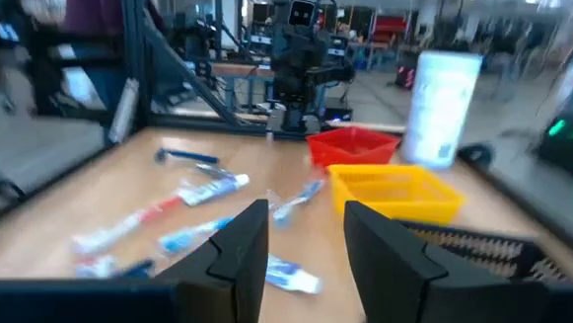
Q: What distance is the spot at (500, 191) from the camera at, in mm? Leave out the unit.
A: 566
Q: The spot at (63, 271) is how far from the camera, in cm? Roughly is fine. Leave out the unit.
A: 31
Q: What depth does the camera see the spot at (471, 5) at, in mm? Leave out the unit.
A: 4004
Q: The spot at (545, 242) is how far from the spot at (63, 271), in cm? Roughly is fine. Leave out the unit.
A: 59
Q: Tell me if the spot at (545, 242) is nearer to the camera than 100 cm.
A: Yes.
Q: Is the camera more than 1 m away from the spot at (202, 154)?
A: No.
